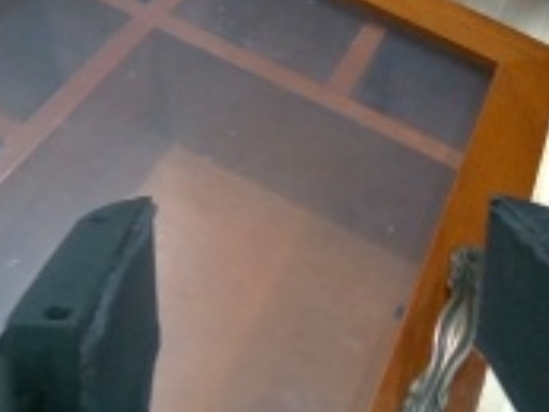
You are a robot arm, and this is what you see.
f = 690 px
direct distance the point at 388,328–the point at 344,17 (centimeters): 11.6
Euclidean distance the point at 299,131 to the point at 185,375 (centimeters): 8.3
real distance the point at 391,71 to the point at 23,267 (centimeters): 13.2
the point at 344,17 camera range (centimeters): 23.9
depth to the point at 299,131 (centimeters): 20.7
